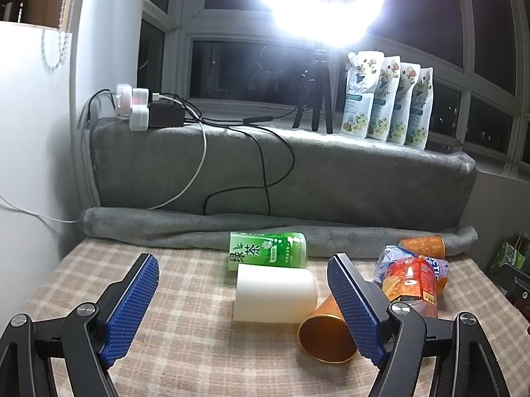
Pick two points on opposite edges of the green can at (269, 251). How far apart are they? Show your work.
True size ≈ 11.1 cm
Edges: (229, 251), (306, 251)
Apparent size = 306 - 229 = 77 px
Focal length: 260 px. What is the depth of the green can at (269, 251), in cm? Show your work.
Depth = focal length * true size / apparent size = 260 * 11.1 / 77 = 37.5 cm
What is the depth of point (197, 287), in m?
0.343
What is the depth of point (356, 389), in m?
0.193
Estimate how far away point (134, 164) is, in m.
0.437
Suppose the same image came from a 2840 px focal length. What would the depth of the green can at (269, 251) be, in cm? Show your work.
Depth = focal length * true size / apparent size = 2840 * 11.1 / 77 = 409.4 cm
